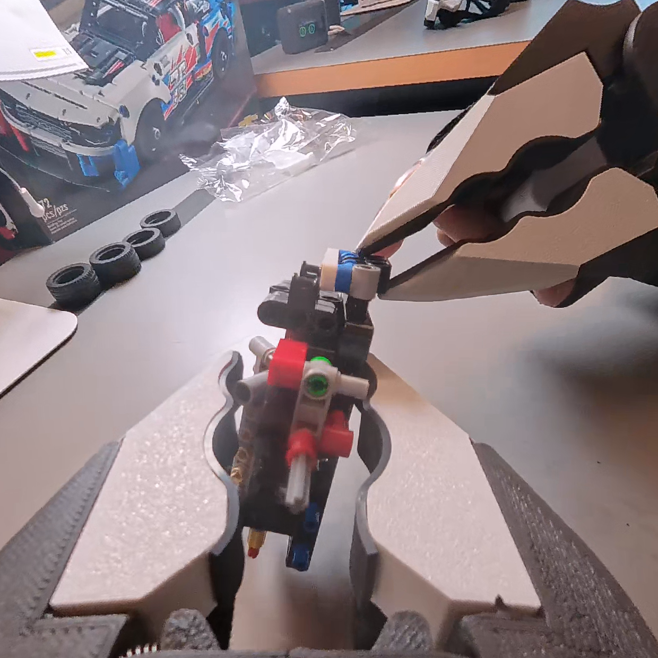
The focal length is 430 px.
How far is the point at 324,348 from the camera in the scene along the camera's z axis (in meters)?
0.117

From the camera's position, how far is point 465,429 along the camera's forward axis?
227 mm

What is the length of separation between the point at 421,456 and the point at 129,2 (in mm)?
636

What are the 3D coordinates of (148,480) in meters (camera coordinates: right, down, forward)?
(-0.035, 0.030, 0.078)

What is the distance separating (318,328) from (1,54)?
1.375 ft

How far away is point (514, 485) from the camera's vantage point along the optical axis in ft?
0.270

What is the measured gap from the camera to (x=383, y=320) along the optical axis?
0.309m

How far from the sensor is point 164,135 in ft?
1.975

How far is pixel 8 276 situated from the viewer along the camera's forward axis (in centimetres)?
46.6

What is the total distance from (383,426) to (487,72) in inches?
25.20

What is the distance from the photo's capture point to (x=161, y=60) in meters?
0.574

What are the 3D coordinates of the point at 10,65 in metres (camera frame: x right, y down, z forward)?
(-0.260, -0.208, 0.369)

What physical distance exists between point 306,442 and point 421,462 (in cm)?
2.8

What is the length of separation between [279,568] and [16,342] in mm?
316

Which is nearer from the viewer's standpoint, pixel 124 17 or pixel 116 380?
pixel 116 380

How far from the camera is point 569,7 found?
0.556 feet

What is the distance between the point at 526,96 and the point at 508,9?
767mm

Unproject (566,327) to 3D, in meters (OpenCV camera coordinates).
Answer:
(0.146, 0.003, 0.279)

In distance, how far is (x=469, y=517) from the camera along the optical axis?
7.4 centimetres
